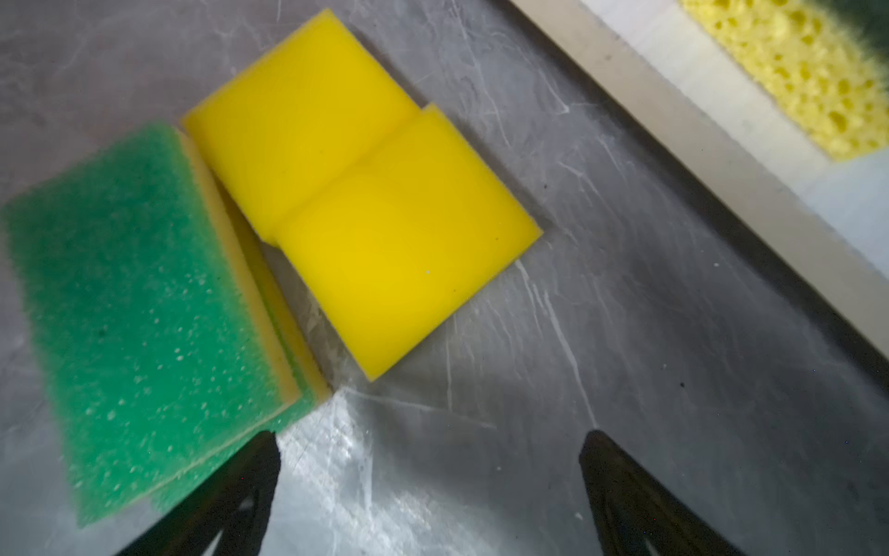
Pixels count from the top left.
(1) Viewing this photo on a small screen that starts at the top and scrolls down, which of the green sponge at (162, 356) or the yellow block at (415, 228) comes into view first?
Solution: the yellow block
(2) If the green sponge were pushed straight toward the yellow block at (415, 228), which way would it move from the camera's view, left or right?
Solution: right
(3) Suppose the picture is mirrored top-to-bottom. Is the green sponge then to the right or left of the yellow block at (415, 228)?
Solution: left
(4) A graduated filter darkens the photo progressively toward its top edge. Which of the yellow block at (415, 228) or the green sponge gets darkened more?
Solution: the yellow block
